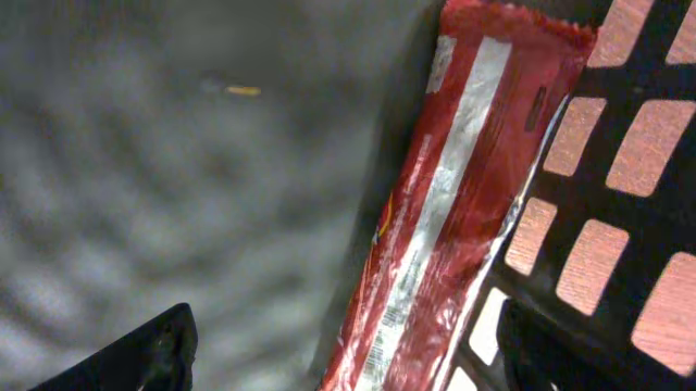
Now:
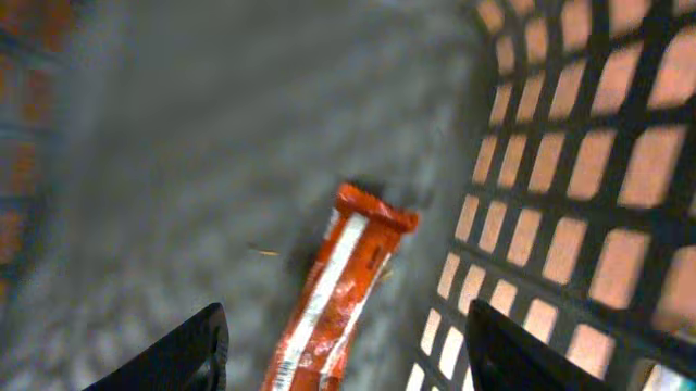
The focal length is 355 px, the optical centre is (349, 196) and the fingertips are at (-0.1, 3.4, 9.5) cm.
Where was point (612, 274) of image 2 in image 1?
out of view
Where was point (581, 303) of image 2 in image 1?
out of view
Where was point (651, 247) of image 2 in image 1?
out of view
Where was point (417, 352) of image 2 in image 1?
[497, 271]
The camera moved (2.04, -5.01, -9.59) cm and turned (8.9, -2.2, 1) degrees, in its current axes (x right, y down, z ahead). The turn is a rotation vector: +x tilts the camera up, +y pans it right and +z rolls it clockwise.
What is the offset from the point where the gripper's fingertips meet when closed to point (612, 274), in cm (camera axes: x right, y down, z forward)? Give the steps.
Match in image 1: out of view, so can't triangulate
Depth by eye ≈ 12.6 cm
Right of the camera ≈ 9.5 cm
Down from the camera ≈ 2.8 cm
Offset = (right, down, depth) - fingertips = (9.5, 2.8, 12.6) - (-0.1, 3.4, 9.5) = (9.6, -0.6, 3.1) cm
Would closing now pinch that exact spot? no
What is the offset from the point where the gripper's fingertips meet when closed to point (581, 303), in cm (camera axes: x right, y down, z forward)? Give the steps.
Match in image 1: out of view, so can't triangulate
Depth by eye ≈ 13.4 cm
Right of the camera ≈ 8.9 cm
Down from the camera ≈ 4.1 cm
Offset = (right, down, depth) - fingertips = (8.9, 4.1, 13.4) - (-0.1, 3.4, 9.5) = (9.0, 0.7, 3.9) cm
Would closing now pinch that exact spot? no
